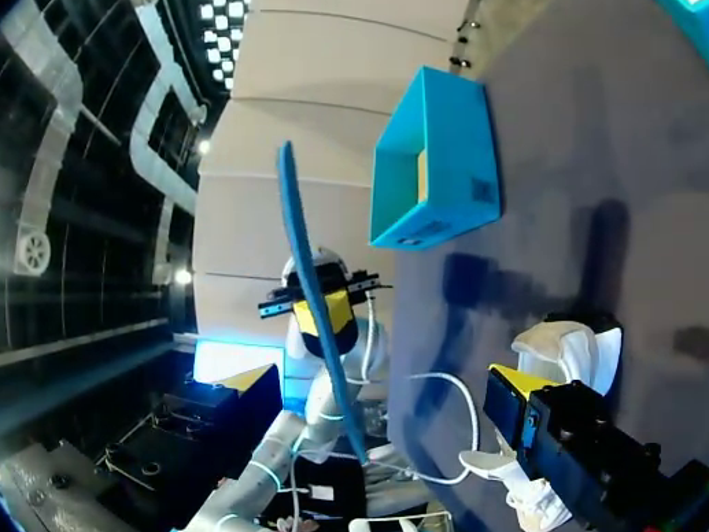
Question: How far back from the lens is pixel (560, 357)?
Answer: 19.7 cm

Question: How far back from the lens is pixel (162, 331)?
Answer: 495.7 cm

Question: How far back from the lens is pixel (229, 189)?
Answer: 177.0 cm

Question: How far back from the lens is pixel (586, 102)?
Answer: 23.4 cm

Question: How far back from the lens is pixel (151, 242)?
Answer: 465.2 cm

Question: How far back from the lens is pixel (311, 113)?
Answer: 203.2 cm

